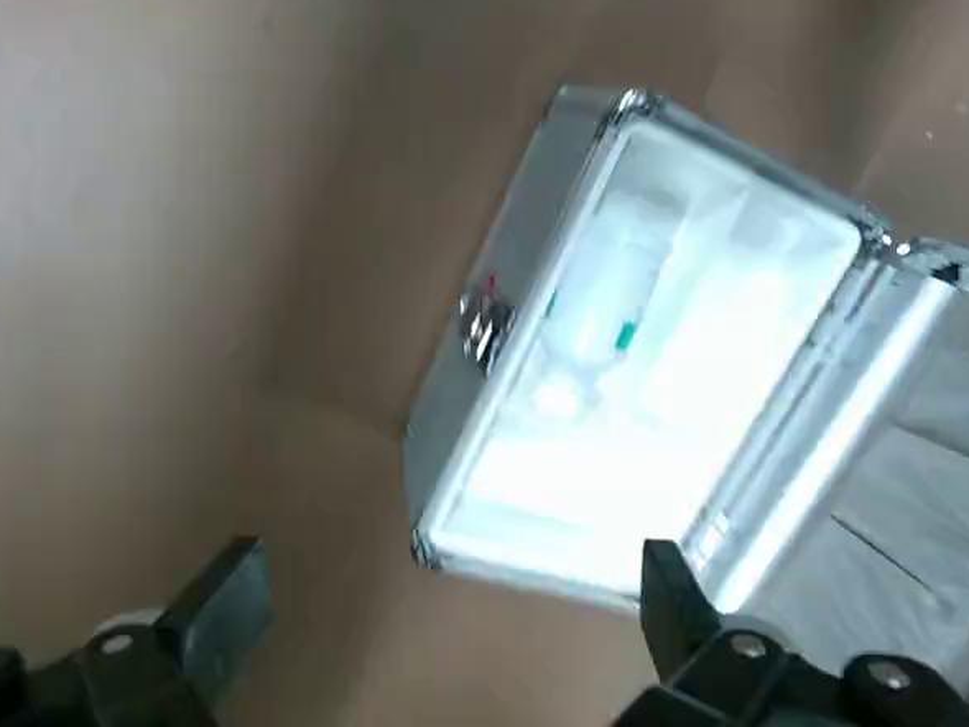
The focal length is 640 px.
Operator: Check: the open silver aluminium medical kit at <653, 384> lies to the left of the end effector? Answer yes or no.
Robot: no
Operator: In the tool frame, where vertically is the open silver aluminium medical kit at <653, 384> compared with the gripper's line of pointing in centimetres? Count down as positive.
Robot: -0.9
